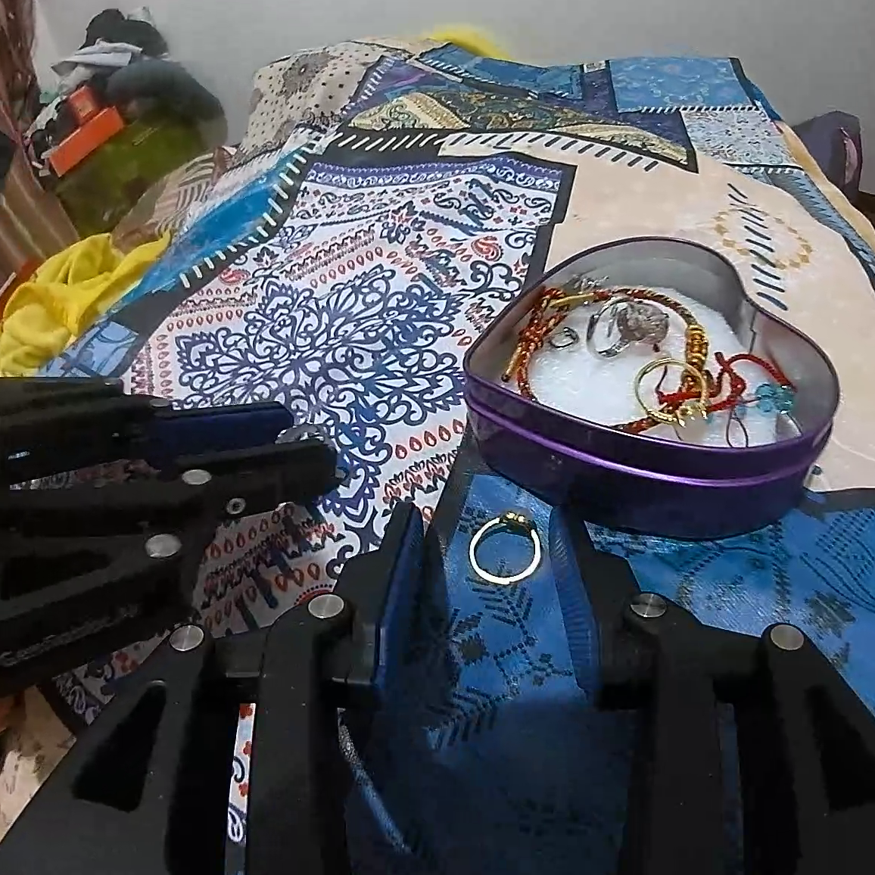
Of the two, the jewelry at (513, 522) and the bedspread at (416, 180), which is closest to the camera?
The jewelry.
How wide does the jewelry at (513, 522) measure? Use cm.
2.0 cm.
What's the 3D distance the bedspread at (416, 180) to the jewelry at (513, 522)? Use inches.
8.3 in.
